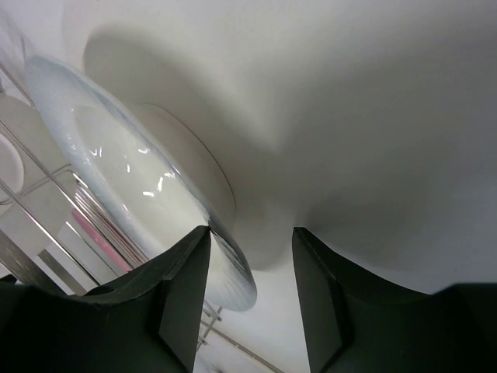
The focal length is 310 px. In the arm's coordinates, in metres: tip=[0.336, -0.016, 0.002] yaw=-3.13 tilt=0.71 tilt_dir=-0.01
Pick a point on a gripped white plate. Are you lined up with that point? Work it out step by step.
Gripped white plate: at (126, 166)
Spot straight below the gripper: (248, 234)
Offset right in the picture ≈ -0.103 m
Offset up in the picture ≈ -0.015 m, ignoring height (the point only appears above the landing spot because of the viewpoint)
Picture right, in the arm's axes = (cos(yaw), sin(yaw)) = (cos(-3.13), sin(-3.13)) = (-1.000, -0.012)
Picture up, in the arm's axes = (-sin(yaw), cos(yaw)) = (0.012, -1.000)
Move = offset right × picture right + offset up × picture up = -0.103 × (-1.000, -0.012) + (-0.015) × (0.012, -1.000) = (0.103, 0.016) m
New position = tip + move = (0.336, -0.016) + (0.103, 0.016) = (0.439, 0.000) m
Length of the move = √(0.103² + 0.016²) = 0.104 m
Lined up (within 0.02 m)? 0.104 ≥ 0.02, so no
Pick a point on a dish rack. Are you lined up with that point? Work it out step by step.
Dish rack: at (25, 267)
Spot straight below the gripper: (248, 234)
Offset right in the picture ≈ -0.131 m
Offset up in the picture ≈ -0.066 m
Picture right, in the arm's axes = (cos(yaw), sin(yaw)) = (cos(-3.13), sin(-3.13)) = (-1.000, -0.012)
Picture up, in the arm's axes = (-sin(yaw), cos(yaw)) = (0.012, -1.000)
Move = offset right × picture right + offset up × picture up = -0.131 × (-1.000, -0.012) + (-0.066) × (0.012, -1.000) = (0.130, 0.068) m
New position = tip + move = (0.336, -0.016) + (0.130, 0.068) = (0.466, 0.052) m
Length of the move = √(0.130² + 0.068²) = 0.147 m
Lined up (within 0.02 m)? 0.147 ≥ 0.02, so no
